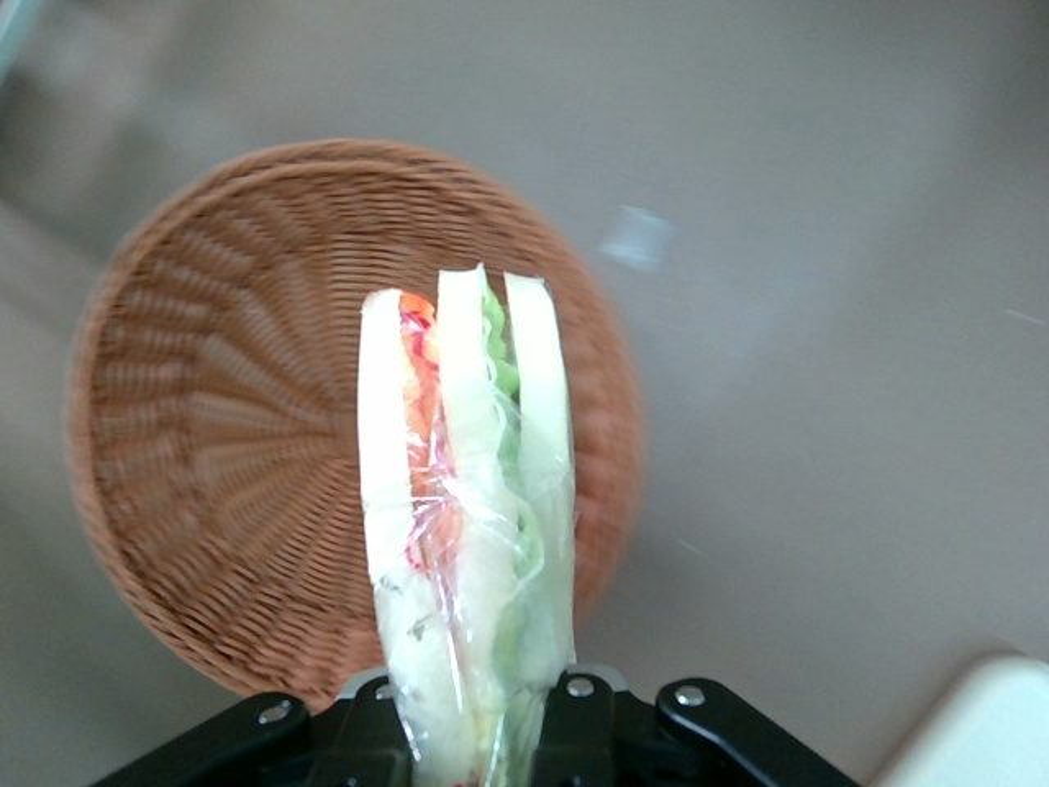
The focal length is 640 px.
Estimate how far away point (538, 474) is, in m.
0.124
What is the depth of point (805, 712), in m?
0.368
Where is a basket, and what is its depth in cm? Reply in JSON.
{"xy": [215, 476], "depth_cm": 36.7}
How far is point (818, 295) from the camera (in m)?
0.349
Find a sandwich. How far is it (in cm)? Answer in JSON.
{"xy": [467, 525], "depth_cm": 11.5}
